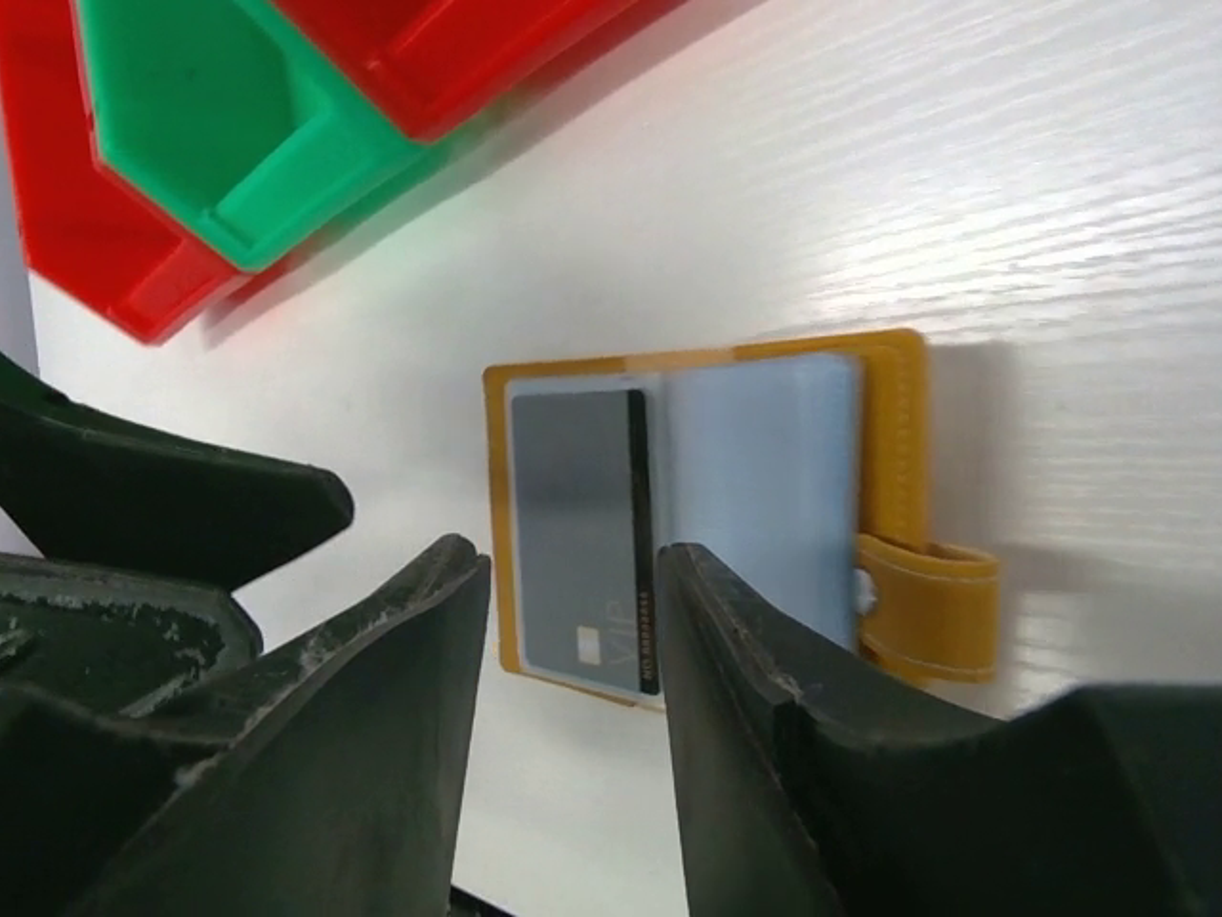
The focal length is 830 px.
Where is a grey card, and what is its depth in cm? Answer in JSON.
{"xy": [579, 430], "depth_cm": 24.2}
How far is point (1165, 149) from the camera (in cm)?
15.0
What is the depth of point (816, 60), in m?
0.195
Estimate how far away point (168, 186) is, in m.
0.300
